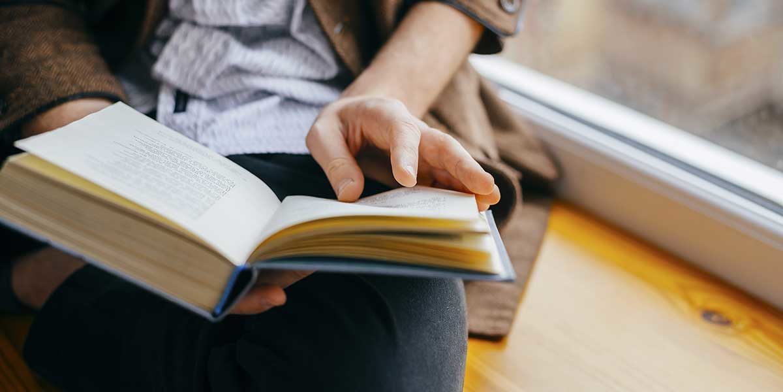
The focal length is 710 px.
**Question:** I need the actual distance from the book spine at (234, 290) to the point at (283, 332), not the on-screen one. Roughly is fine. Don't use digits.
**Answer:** Six centimetres.

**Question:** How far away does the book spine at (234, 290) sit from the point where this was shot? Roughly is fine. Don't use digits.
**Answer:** Forty centimetres.

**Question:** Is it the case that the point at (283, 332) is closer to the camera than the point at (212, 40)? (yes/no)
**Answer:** Yes.

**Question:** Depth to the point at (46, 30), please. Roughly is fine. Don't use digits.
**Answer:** Fifty-six centimetres.

